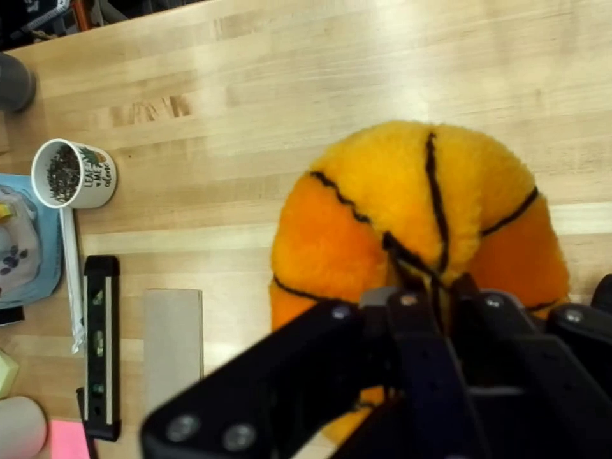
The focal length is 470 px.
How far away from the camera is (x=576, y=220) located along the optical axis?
38.7 centimetres

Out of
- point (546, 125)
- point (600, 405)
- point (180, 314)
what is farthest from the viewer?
point (180, 314)

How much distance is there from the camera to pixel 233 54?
532 millimetres

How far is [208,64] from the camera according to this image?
1.786ft

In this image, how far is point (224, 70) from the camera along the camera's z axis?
536 mm

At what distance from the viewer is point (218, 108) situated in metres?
0.540

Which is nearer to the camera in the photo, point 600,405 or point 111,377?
point 600,405

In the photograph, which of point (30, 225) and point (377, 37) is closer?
point (377, 37)

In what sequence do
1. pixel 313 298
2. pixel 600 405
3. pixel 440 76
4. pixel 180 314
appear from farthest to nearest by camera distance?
pixel 180 314 > pixel 440 76 > pixel 313 298 > pixel 600 405

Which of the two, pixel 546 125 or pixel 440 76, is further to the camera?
pixel 440 76

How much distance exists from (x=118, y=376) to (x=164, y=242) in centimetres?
17.4

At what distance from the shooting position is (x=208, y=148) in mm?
544

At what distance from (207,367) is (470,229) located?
0.454 metres

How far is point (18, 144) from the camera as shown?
0.663 m

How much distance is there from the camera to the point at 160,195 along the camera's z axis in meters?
0.570

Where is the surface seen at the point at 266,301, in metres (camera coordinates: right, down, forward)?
(-0.042, 0.078, 0.512)

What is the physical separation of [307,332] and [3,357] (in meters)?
0.697

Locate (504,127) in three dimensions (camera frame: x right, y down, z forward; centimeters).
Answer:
(18.0, -9.2, 41.2)

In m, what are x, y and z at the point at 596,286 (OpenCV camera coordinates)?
(0.238, 0.047, 0.367)

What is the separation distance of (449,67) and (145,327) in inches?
17.57

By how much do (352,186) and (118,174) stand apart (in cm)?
49.7

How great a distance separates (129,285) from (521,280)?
51.6cm

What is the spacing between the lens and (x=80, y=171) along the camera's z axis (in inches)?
22.42
